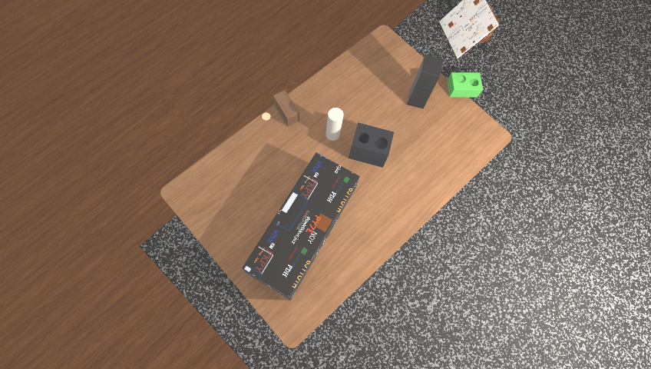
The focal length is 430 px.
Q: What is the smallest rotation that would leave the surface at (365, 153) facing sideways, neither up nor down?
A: Approx. 0 degrees
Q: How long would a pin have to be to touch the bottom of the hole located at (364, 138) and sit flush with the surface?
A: Approx. 2.5 cm
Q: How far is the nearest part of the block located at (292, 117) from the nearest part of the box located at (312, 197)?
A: Approx. 10.2 cm
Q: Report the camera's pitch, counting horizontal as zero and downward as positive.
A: Approx. 69 degrees
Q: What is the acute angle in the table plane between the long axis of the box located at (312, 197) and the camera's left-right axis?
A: Approx. 60 degrees
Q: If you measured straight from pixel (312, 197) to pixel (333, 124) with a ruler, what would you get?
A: Approx. 15.0 cm
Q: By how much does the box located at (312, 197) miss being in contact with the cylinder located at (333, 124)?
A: Approx. 6.4 cm
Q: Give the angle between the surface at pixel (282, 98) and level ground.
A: Approx. 0 degrees
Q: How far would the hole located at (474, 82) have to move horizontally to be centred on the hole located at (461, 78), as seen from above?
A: Approx. 2.9 cm
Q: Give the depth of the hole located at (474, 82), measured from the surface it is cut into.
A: Approx. 0.9 cm
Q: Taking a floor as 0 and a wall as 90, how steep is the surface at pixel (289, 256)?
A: Approx. 0 degrees
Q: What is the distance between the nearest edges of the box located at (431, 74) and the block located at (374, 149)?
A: Approx. 10.7 cm
